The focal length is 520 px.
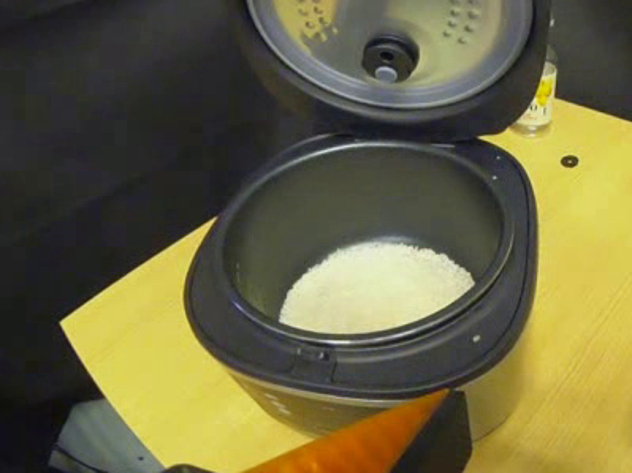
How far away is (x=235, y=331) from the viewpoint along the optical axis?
302 millimetres

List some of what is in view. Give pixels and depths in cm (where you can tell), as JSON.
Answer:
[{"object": "small bottle", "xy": [537, 103]}, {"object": "rice cooker", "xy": [361, 301], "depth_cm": 40.7}]

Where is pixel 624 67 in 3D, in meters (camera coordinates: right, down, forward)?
(0.439, -0.289, 0.601)

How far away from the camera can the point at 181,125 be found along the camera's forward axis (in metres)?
0.952

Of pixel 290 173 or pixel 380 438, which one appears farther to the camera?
pixel 290 173

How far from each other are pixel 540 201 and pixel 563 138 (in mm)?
168

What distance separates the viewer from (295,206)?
1.339 feet

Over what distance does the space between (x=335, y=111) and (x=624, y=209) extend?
0.357m

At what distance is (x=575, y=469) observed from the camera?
30.7 centimetres

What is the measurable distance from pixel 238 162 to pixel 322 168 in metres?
0.707

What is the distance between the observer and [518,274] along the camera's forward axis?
0.923 ft

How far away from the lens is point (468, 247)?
0.387 metres

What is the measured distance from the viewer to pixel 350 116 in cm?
38.9

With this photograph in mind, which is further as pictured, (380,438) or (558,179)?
(558,179)

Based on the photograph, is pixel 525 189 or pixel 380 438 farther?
pixel 525 189

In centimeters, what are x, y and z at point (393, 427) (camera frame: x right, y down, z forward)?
(1.5, 5.9, 13.0)

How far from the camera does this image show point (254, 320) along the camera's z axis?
29.8 centimetres

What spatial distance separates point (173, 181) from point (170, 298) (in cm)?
52.1
